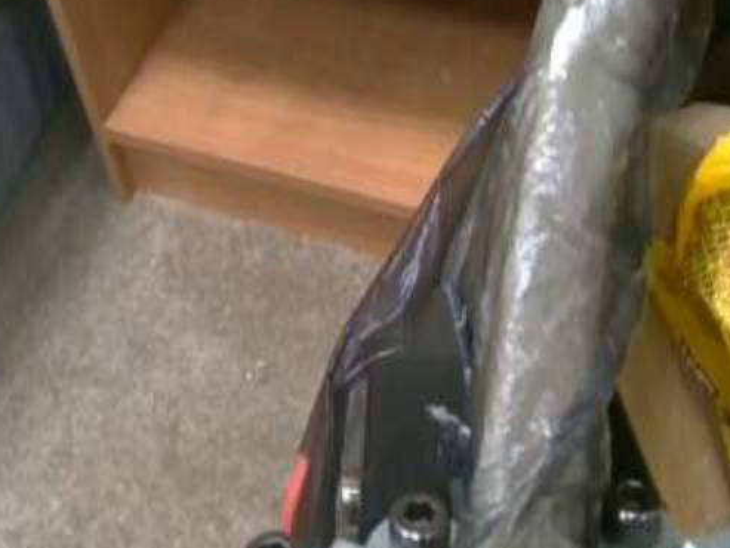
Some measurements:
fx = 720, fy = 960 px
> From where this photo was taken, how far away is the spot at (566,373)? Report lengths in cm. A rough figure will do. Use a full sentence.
Seen from the camera, the spot at (566,373) lies at a depth of 10cm.
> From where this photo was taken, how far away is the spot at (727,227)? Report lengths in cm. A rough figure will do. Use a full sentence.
Seen from the camera, the spot at (727,227) lies at a depth of 17cm.
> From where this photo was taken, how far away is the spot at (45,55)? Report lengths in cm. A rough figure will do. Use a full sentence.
Seen from the camera, the spot at (45,55) lies at a depth of 71cm.
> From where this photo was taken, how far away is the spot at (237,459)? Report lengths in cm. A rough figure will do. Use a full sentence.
Seen from the camera, the spot at (237,459) lies at a depth of 54cm.
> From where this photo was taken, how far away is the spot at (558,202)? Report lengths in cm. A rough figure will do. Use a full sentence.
Seen from the camera, the spot at (558,202) lies at a depth of 11cm.
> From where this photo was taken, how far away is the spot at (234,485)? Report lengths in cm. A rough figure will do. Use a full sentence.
Seen from the camera, the spot at (234,485) lies at a depth of 53cm.
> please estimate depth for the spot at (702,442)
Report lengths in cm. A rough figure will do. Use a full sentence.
The camera sees the spot at (702,442) at a depth of 18cm.
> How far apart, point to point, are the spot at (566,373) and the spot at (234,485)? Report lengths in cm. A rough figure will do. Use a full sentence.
The spot at (566,373) and the spot at (234,485) sit about 46cm from each other.
